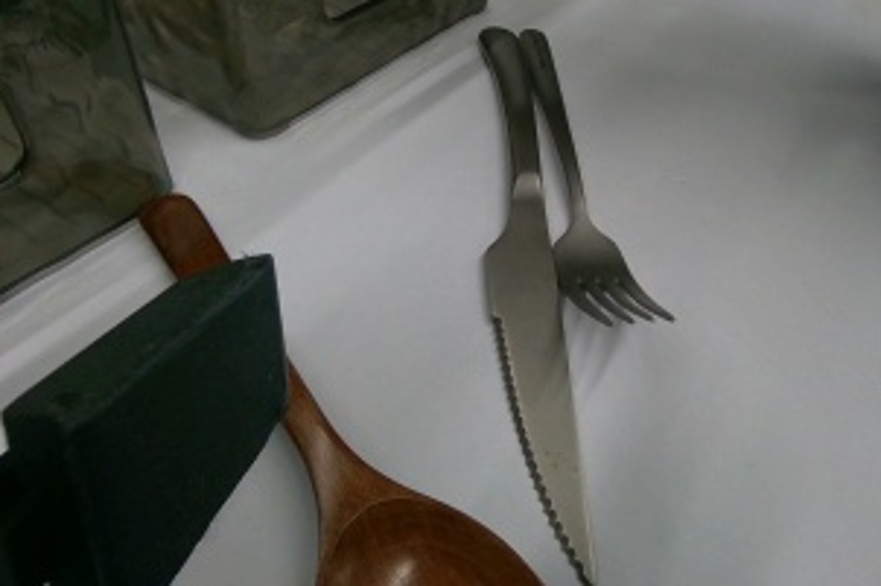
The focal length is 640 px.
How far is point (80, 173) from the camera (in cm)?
16.9
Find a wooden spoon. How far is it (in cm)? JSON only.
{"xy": [398, 537], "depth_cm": 12.5}
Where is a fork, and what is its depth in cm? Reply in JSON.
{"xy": [599, 287], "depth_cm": 19.3}
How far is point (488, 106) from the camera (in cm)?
25.8
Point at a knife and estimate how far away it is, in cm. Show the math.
Pixel: (517, 263)
Endpoints: (492, 311), (559, 302)
Size in the image = √((559 - 492)² + (311 - 302)²) = 68 px
Physical size ≈ 2.0 cm
Depth = focal length · physical size / size in the image = 640 · 2.0 / 68 = 18.8 cm
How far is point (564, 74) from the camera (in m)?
0.285
